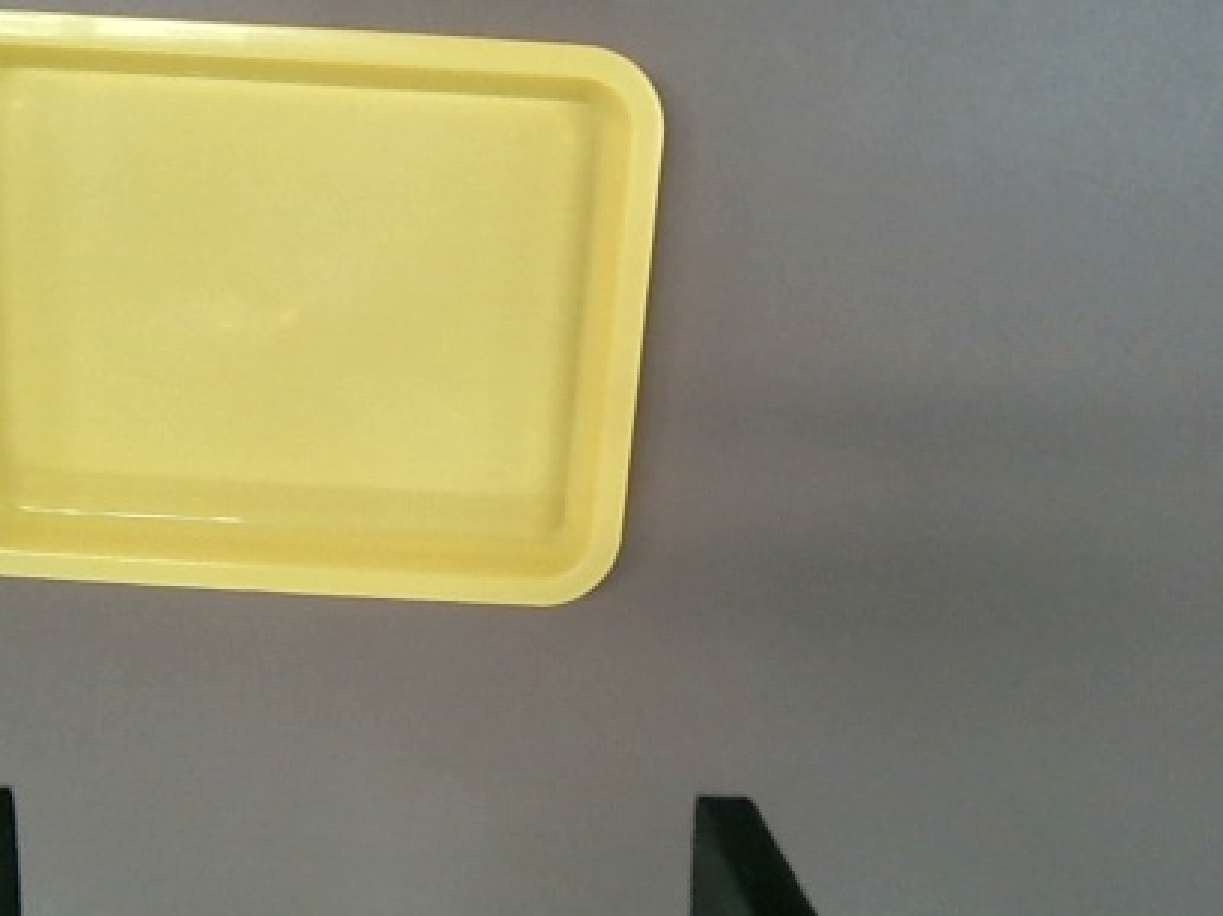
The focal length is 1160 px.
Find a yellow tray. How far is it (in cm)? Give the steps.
Location: (290, 40)
Edges: (258, 591), (291, 27)
Span in the image = √((291 - 258)² + (591 - 27)²) = 565 px
Physical span ≈ 26.6 cm
Distance = focal length · physical span / span in the image = 1160 · 26.6 / 565 = 54.6 cm
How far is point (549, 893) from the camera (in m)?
0.630
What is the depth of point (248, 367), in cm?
56.2
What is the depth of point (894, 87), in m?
0.528
